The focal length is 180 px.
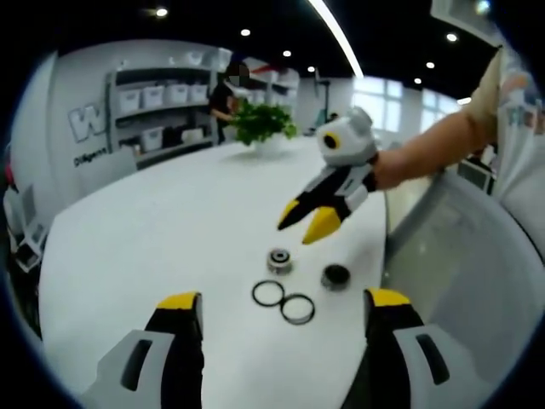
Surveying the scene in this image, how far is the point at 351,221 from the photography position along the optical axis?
0.387 metres

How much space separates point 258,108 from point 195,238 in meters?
0.727

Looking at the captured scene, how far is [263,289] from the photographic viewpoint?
0.237m

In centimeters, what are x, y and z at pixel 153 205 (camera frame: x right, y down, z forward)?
(-37.7, -1.2, 44.9)

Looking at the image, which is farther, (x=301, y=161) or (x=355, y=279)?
(x=301, y=161)

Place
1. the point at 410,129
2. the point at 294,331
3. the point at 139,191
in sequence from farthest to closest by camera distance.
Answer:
the point at 410,129, the point at 139,191, the point at 294,331

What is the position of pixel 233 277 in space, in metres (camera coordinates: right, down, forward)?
(-0.069, 0.101, 0.254)

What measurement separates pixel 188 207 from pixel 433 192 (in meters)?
0.560

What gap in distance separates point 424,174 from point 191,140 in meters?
2.584

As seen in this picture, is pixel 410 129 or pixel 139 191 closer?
pixel 139 191

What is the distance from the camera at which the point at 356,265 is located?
0.273 metres

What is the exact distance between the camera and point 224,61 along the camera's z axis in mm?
2004

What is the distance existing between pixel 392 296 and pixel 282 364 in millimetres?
143

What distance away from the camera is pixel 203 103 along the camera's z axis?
74.84 inches

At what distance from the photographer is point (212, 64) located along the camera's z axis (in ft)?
6.028

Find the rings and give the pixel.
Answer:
(268, 294)

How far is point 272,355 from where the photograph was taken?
152mm

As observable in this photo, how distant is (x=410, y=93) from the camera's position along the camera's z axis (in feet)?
9.772
